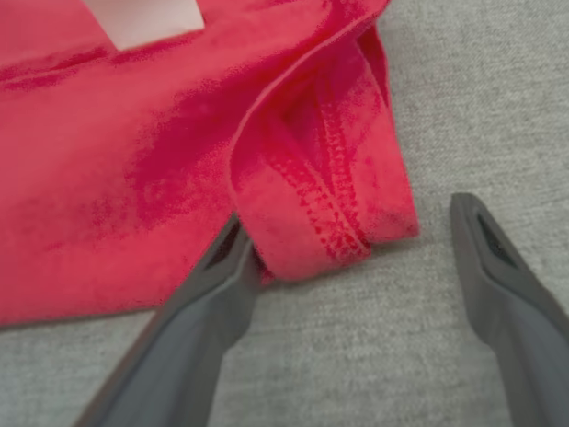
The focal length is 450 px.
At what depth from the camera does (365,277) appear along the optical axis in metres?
0.10

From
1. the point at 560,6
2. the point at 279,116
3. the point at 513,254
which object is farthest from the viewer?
the point at 560,6

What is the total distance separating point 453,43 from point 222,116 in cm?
7.4

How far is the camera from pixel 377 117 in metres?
0.10

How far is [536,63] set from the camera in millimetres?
120

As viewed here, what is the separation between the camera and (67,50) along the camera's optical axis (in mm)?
150

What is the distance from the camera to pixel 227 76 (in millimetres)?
112

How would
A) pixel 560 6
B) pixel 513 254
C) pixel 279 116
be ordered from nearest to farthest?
1. pixel 513 254
2. pixel 279 116
3. pixel 560 6

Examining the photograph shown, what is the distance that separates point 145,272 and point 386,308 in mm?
55

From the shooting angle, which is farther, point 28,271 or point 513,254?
point 28,271

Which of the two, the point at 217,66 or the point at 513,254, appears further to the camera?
the point at 217,66

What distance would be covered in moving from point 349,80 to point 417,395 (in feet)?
0.23

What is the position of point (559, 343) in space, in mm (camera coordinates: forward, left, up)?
(65, -41, -20)

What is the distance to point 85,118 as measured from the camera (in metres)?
0.13

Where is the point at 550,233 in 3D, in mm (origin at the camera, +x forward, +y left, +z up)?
(96, -59, -5)

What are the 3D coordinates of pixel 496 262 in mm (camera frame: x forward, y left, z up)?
(80, -39, -9)

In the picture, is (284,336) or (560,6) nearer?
(284,336)

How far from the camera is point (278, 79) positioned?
0.11m

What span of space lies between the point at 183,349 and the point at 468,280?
5.2 cm

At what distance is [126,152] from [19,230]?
0.102 feet

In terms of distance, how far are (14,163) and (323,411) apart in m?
0.10

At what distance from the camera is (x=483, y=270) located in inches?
3.15

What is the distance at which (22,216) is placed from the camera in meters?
0.12
